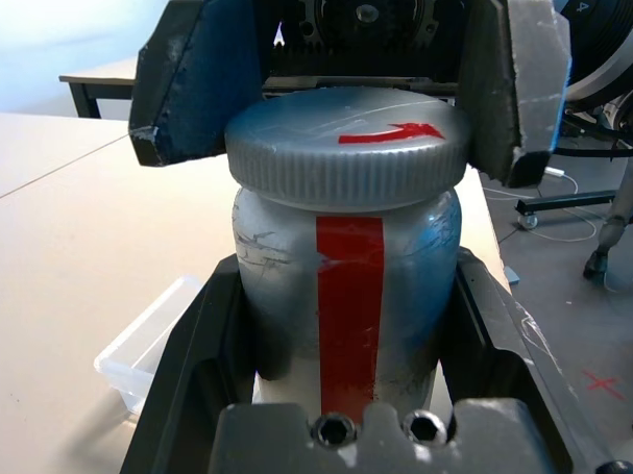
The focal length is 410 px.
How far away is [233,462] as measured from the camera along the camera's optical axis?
0.06m

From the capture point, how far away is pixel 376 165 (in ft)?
0.22

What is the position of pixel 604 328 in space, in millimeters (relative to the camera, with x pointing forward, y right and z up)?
(1377, 974, -311)

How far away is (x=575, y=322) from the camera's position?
1402 millimetres

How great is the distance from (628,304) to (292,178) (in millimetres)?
1833

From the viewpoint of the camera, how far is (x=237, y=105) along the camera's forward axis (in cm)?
9.7

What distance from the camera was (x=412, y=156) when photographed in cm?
6.8

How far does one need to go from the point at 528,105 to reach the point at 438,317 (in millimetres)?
48

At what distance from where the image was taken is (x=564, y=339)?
1336 millimetres

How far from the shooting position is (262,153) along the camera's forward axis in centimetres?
7.2

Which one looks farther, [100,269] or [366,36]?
[100,269]

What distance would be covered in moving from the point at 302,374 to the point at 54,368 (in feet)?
0.88

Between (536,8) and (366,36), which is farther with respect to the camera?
(366,36)

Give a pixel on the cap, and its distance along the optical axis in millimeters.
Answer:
(348, 146), 69 millimeters

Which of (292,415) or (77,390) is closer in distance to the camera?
(292,415)

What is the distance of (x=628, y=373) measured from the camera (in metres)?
1.21

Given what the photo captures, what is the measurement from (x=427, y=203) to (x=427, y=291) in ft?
0.06

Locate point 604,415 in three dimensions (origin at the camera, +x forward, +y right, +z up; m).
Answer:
(1.097, 0.777, -0.482)

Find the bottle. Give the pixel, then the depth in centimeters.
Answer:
[344,303], 7.8 centimeters
